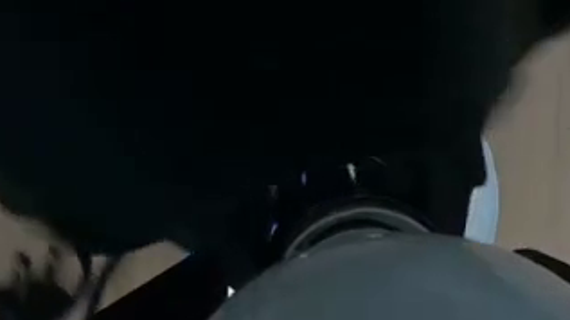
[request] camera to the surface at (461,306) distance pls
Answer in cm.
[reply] ~6.1 cm
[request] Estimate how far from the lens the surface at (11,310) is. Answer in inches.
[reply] ~8.5 in
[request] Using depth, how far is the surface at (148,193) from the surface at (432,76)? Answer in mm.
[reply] ~24 mm
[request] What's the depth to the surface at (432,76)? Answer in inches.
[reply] ~1.7 in
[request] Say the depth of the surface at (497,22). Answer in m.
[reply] ~0.042 m
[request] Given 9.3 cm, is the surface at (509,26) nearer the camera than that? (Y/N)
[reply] Y
